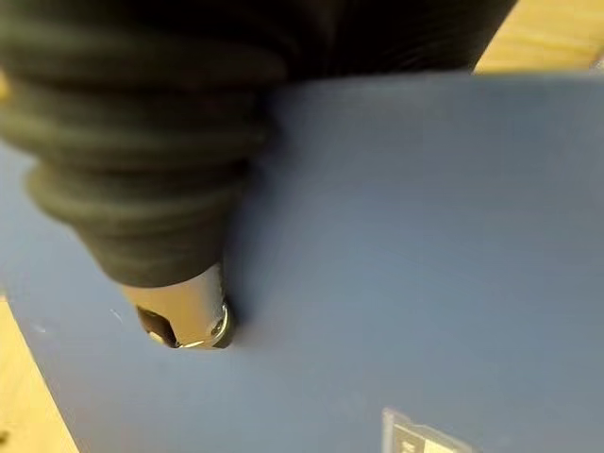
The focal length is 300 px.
point (61, 76) distance from lens (m): 0.055
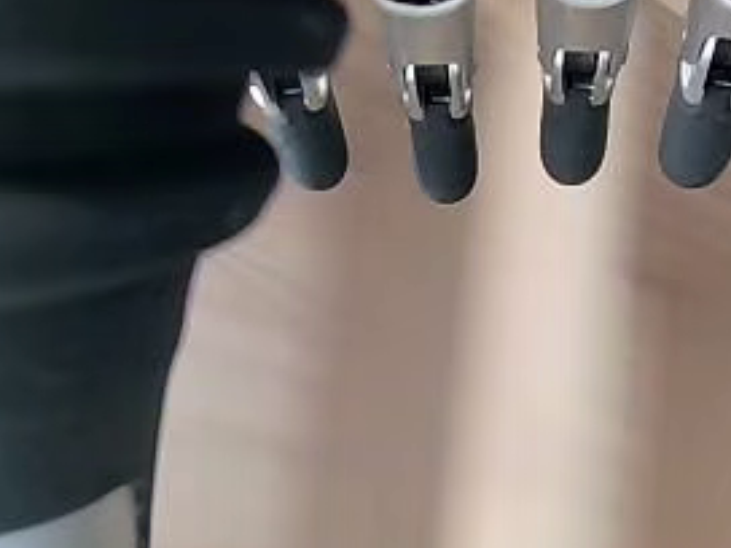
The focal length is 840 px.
point (253, 208) distance from lens (m): 0.079
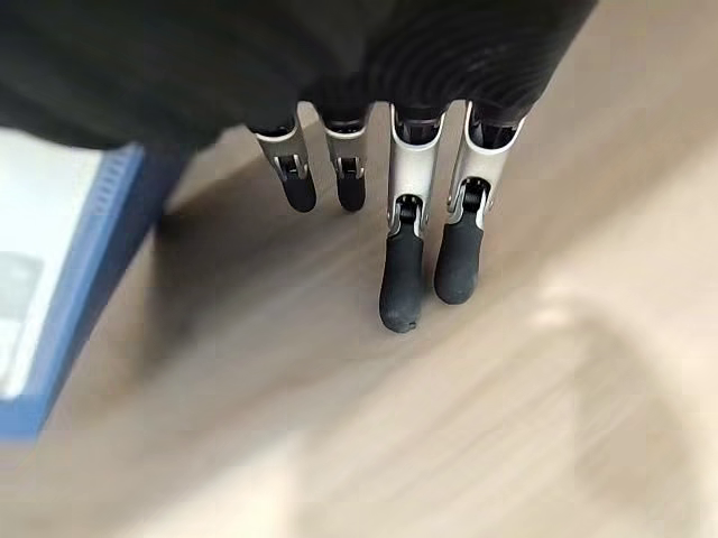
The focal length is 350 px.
point (518, 121) distance from lens (m): 0.095
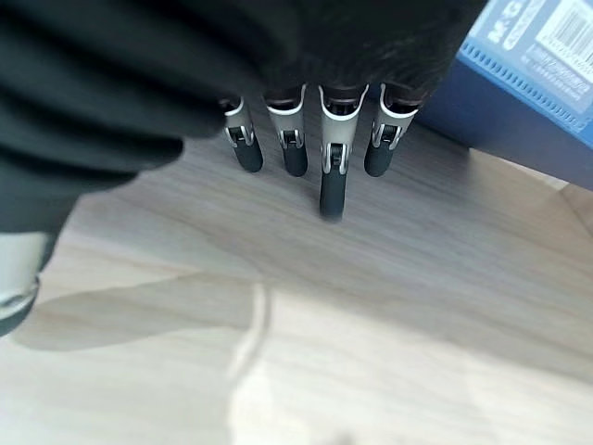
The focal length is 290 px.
point (43, 240) distance from lens (m): 0.062
